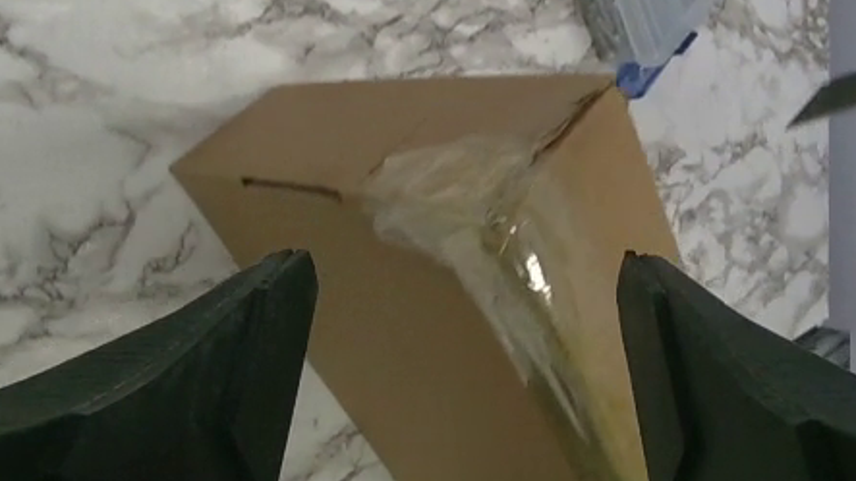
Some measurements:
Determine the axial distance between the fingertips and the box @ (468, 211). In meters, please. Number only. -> 0.027
